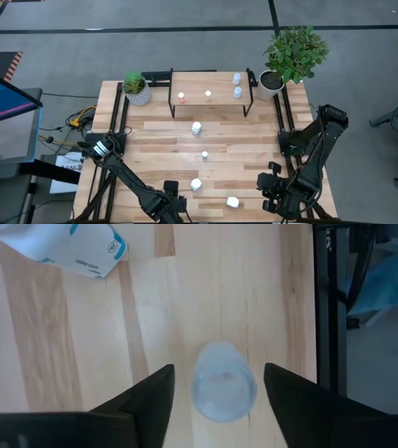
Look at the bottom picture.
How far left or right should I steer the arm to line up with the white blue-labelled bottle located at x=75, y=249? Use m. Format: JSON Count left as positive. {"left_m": 0.08}
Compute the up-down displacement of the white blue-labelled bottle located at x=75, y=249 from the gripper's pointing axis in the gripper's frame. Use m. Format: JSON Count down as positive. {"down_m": -0.06}
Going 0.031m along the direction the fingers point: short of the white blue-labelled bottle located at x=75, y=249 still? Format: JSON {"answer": false}
